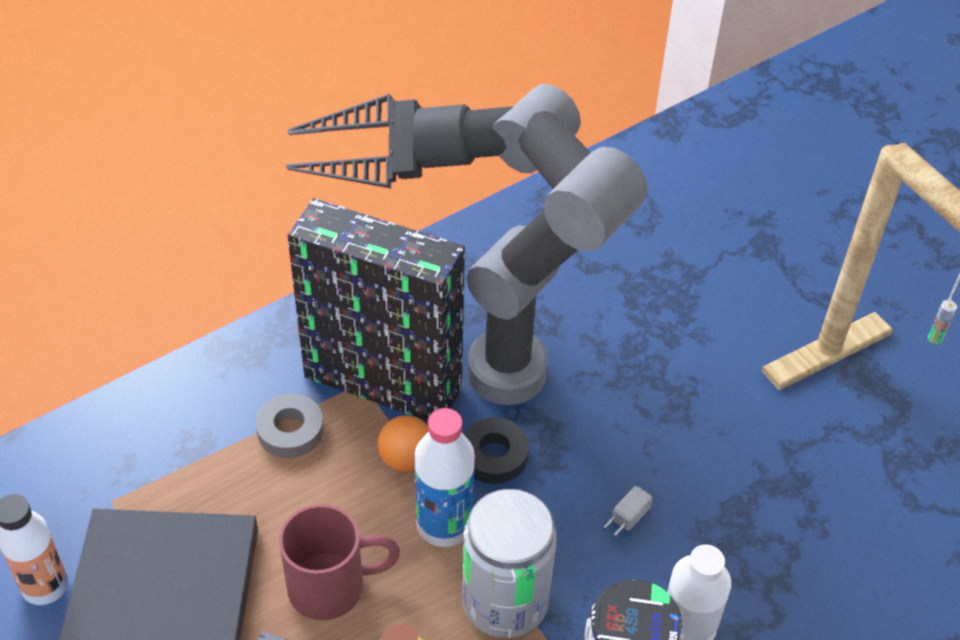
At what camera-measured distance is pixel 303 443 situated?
1.402 meters

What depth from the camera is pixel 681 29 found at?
225.6cm

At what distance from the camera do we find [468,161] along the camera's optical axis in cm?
142.0

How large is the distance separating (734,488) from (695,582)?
0.678ft

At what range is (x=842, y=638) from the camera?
1.296 m

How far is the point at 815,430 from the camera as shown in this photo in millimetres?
1452

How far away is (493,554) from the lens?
1187 mm

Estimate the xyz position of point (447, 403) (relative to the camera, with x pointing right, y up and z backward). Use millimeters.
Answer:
(-34, -87, -1438)

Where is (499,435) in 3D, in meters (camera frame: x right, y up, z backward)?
(0.020, -0.119, -1.420)

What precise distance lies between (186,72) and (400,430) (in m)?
1.832

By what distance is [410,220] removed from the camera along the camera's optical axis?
8.908 ft

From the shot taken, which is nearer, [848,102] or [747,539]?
[747,539]

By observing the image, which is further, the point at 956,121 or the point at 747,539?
the point at 956,121

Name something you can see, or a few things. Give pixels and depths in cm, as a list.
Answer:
- mug (323, 549): 133.1 cm
- ball (401, 442): 136.6 cm

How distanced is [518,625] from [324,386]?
1.176ft

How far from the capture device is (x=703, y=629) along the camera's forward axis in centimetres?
125.6

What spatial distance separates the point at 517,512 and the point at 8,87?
2.127 meters

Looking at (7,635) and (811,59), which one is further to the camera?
(811,59)
